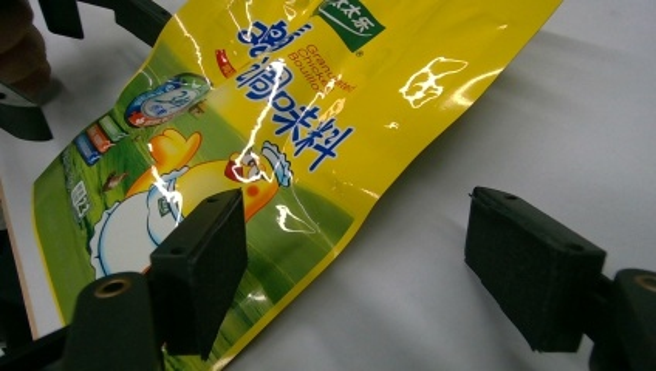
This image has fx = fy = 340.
Where in the image do you see the pouch, and how far from the camera (in inches)?
Answer:
(310, 116), 5 in
How far does the camera sit from the point at (293, 173)? Give it in inches. Roughly is fine.
Answer:
5
Quick sanity check: the point at (155, 283) more than 4 in out from the camera?
Answer:
nope
